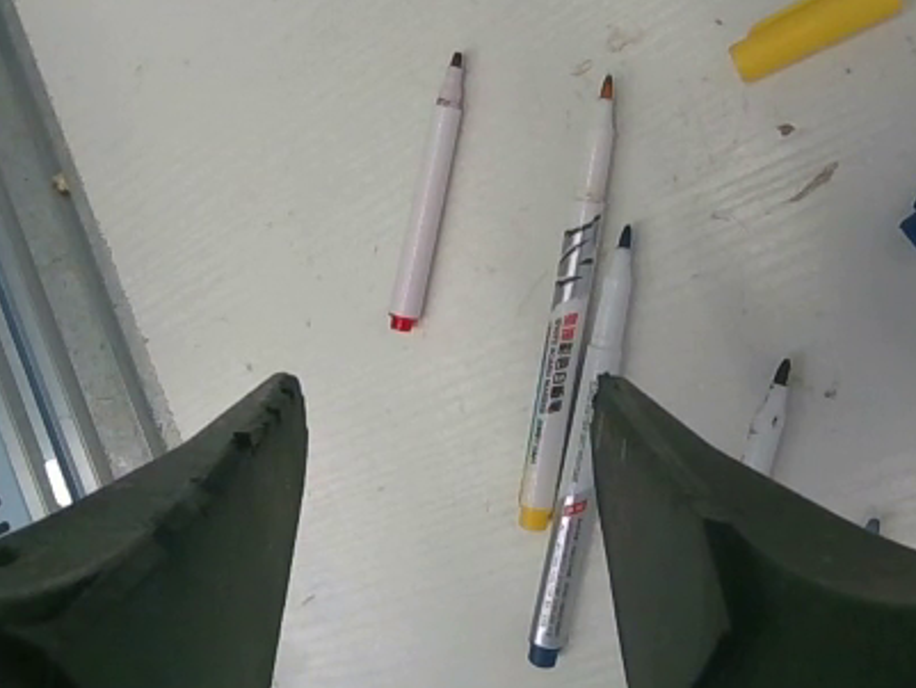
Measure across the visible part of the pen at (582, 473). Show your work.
Real size: about 13.5 cm
Opposite edges: (544, 665), (631, 228)
Size in pixels = sqrt((631 - 544)^2 + (665 - 228)^2) = 446 px
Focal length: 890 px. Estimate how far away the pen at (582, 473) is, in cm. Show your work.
Depth = focal length * real size / size in pixels = 890 * 13.5 / 446 = 26.9 cm
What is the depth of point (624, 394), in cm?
13.2
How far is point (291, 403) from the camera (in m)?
0.133
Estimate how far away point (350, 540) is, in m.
0.301
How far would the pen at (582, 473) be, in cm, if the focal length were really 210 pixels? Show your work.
Depth = focal length * real size / size in pixels = 210 * 13.5 / 446 = 6.4 cm
